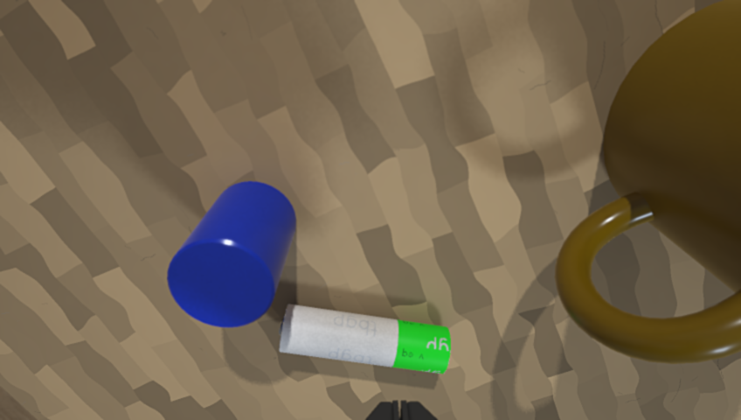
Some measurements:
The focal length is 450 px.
the cylinder at column 234, row 256 alignment move from the gripper's centerline (centimeters; use signs: + is right and down) = [-5, -5]
wrist-cam fingertip alignment to pixel column 22, row 64 (centimeters; count right and down as positive) = [-12, -9]
pixel column 380, row 107 alignment move from the gripper's centerline (centimeters; use signs: + is right and down) = [0, -8]
the battery at column 364, row 339 lateral offset from the fingertips (centimeters; use signs: + is right) = -1
the battery at column 364, row 339 axial distance ahead of gripper (centimeters) = 4
L/R of pixel column 361, row 406 w.r.t. gripper = left
